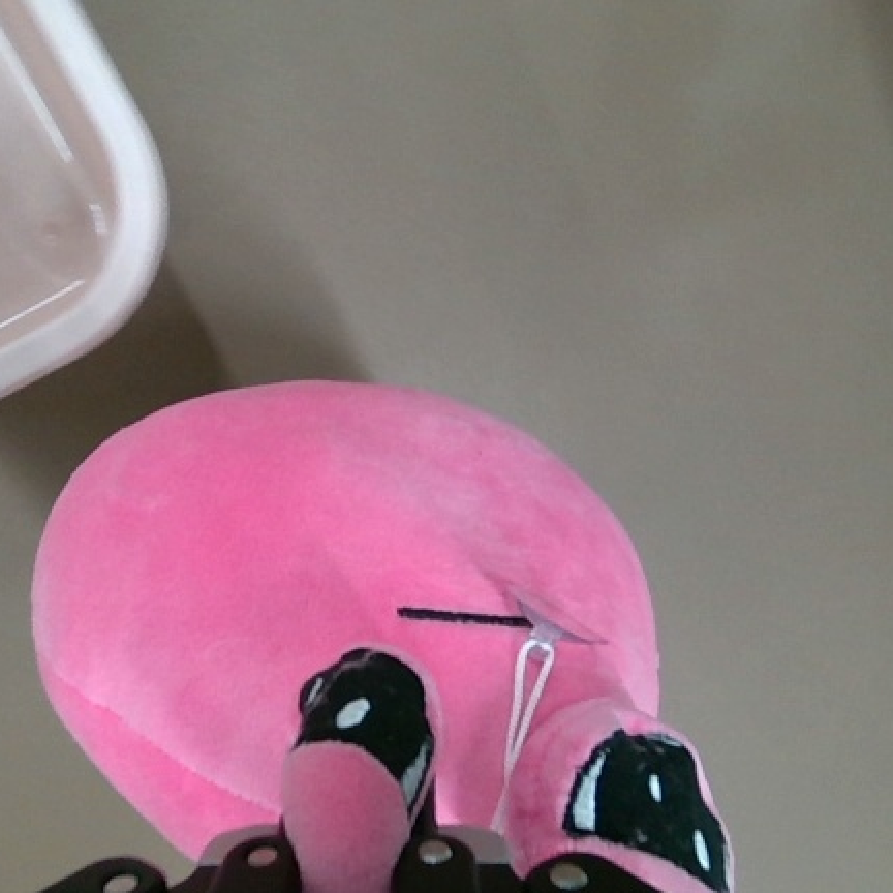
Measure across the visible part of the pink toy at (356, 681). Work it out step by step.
Physical span ≈ 14.7 cm
Edges: (65, 720), (653, 642)
Span in pixels = √((653 - 65)² + (720 - 642)²) = 593 px
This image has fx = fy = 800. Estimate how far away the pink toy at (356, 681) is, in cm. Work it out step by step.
Depth = focal length · physical span / span in pixels = 800 · 14.7 / 593 = 19.8 cm
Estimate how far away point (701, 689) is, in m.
0.532
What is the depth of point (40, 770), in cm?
44.2
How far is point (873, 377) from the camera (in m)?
0.512
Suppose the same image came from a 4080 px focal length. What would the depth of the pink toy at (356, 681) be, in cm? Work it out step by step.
Depth = focal length · physical span / span in pixels = 4080 · 14.7 / 593 = 101.1 cm
